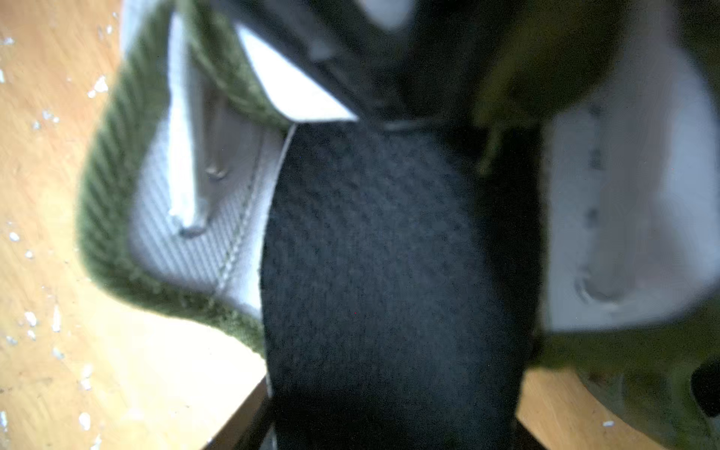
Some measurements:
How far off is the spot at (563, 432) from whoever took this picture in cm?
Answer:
17.4
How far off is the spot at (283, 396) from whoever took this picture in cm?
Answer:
6.6
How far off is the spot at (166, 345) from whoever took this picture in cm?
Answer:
15.7
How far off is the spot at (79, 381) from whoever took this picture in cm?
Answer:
15.5
